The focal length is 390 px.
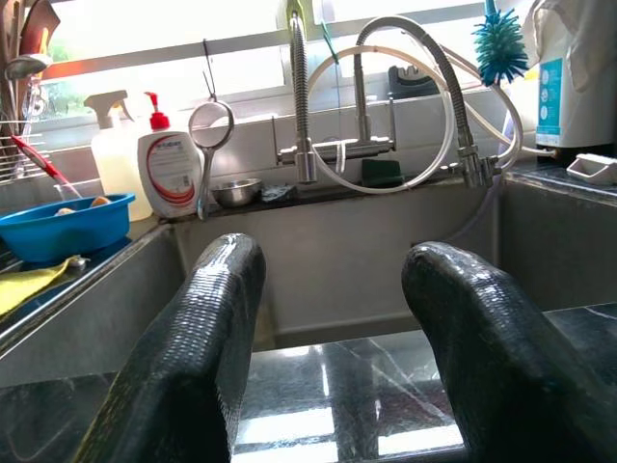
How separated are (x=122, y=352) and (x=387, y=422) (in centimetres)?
34.4

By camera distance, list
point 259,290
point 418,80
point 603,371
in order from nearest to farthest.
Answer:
1. point 259,290
2. point 603,371
3. point 418,80

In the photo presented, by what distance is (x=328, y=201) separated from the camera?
0.586m

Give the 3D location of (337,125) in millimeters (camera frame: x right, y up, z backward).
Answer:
(37, 163, -620)

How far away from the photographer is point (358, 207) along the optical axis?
599 millimetres

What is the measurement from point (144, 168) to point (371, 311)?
16.31 inches

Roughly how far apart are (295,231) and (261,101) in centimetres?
25.3

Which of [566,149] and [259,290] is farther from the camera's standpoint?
[566,149]

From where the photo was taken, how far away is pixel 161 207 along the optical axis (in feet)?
1.923

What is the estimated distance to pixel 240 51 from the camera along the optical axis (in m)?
0.611

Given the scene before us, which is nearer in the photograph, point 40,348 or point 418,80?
point 40,348

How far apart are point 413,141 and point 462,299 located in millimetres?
591

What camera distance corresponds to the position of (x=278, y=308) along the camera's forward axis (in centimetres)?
63.1

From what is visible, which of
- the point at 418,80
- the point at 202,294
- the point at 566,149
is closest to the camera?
the point at 202,294

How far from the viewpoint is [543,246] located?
19.69 inches

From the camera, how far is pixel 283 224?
0.601 meters

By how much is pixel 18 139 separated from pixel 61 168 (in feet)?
0.247

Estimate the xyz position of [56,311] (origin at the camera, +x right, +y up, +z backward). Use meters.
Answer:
(-0.218, -0.069, -0.329)

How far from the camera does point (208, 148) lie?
607 mm

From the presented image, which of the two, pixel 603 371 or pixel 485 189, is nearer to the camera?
pixel 603 371

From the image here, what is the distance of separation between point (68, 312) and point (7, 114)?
1.252 ft

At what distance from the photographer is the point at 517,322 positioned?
2.47 inches

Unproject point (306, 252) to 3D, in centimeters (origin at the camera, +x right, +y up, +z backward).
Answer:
(-1.3, -3.6, -61.3)
